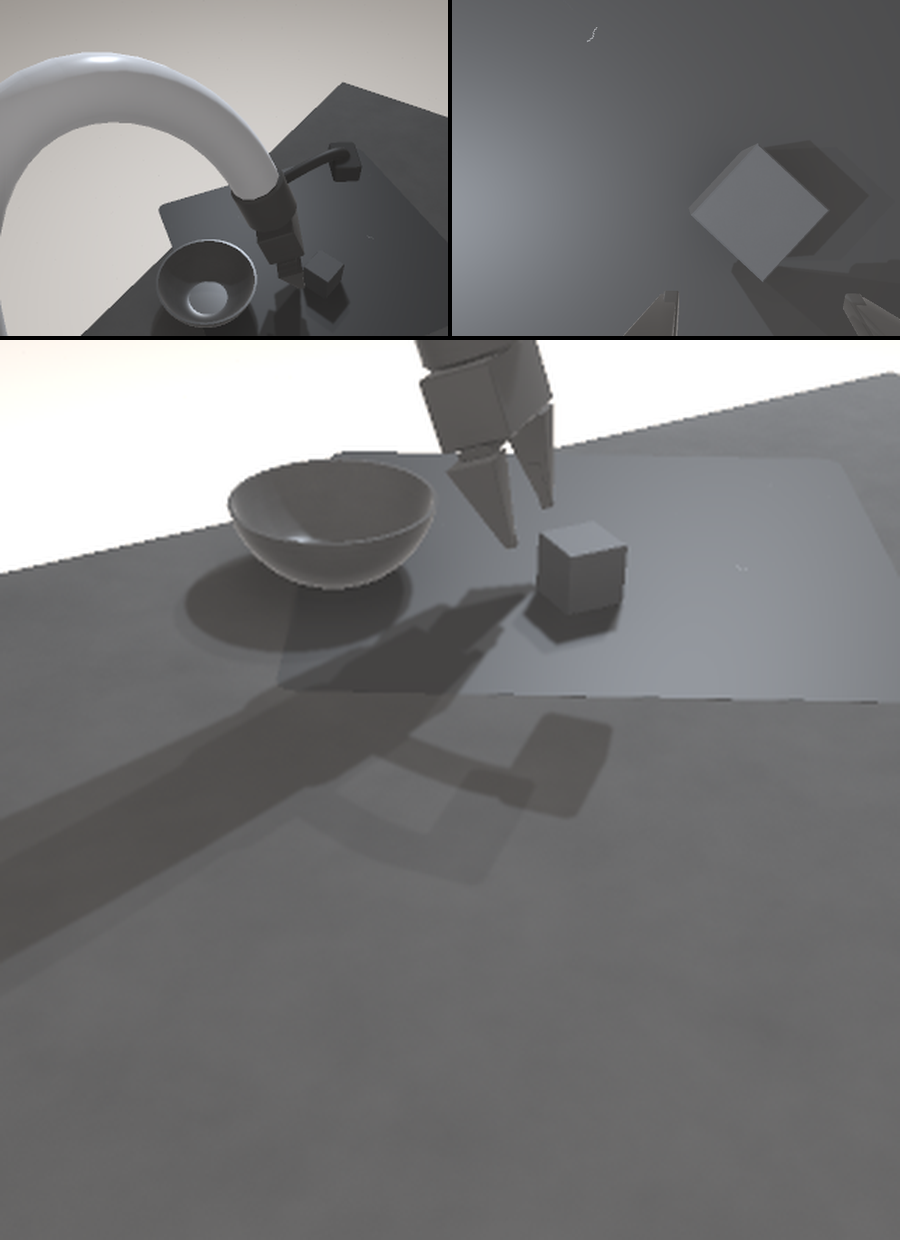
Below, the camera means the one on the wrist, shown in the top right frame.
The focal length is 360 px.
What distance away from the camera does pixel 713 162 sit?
185mm

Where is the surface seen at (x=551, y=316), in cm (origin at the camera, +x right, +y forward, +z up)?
(-6.5, 18.3, -7.7)

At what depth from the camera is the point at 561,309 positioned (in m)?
0.18

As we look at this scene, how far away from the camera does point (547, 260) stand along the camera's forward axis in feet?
0.60

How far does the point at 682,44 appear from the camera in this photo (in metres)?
0.19

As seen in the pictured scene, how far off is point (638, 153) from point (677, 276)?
0.07 meters

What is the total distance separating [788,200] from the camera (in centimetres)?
14.4

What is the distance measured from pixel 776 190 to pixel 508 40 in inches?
6.10

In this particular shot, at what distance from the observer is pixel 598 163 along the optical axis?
186mm

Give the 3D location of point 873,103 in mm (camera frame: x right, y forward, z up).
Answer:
(102, 186, 34)

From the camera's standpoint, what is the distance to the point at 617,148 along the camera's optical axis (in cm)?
18.6

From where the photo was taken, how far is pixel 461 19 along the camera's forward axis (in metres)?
0.19

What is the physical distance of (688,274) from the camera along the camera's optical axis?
0.602 ft

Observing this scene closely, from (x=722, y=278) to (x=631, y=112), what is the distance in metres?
0.10

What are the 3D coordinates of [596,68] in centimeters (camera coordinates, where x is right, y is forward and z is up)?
(-4.1, 18.8, 5.2)

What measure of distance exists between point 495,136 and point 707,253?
0.414 ft
